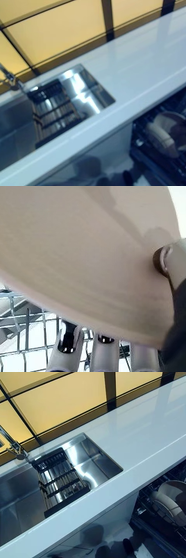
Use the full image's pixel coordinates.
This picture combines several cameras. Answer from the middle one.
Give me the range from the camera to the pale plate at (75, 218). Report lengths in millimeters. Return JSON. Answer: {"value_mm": 134}
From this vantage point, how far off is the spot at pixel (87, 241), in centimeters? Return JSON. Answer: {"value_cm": 12.7}
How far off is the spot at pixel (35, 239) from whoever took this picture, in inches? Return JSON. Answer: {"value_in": 4.5}
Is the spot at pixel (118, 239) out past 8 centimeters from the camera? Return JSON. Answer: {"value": true}
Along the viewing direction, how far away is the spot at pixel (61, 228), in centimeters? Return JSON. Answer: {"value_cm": 12.7}
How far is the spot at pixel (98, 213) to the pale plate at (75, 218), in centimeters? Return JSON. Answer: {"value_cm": 1.6}
